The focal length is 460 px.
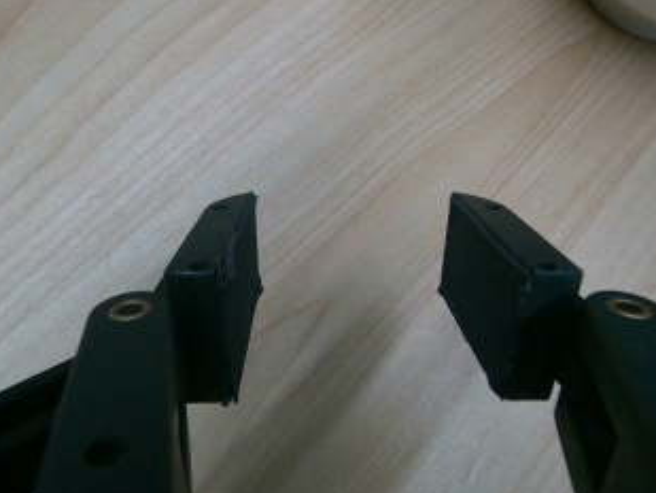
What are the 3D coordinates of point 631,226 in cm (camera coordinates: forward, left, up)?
(14.5, -9.6, 0.6)

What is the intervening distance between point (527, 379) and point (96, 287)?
0.102 meters

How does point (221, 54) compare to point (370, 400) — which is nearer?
point (370, 400)

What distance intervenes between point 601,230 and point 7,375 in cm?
16.9

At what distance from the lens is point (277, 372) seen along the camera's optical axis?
117 millimetres

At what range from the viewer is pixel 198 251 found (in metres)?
0.083

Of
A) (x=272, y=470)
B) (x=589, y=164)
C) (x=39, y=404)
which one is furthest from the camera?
(x=589, y=164)

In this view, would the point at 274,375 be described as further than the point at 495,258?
Yes

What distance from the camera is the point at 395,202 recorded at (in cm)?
13.6

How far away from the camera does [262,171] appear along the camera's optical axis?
0.440 feet

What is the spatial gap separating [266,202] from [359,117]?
0.041m

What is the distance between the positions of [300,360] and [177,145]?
0.231 ft

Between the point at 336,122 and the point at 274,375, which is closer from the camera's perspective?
the point at 274,375

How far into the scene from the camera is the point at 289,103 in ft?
0.468

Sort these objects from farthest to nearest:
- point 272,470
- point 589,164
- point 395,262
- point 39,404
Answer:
point 589,164 > point 395,262 > point 272,470 > point 39,404

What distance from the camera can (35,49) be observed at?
13.7cm

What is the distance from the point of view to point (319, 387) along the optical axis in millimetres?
117

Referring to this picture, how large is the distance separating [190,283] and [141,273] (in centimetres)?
5.1

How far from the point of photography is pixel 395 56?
154 millimetres

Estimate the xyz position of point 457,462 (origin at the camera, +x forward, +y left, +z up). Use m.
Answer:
(0.116, -0.033, -0.054)

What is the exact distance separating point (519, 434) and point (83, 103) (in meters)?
0.152

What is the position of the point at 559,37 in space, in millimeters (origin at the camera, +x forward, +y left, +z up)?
(167, -84, 76)

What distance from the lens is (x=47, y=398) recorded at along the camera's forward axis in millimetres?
68
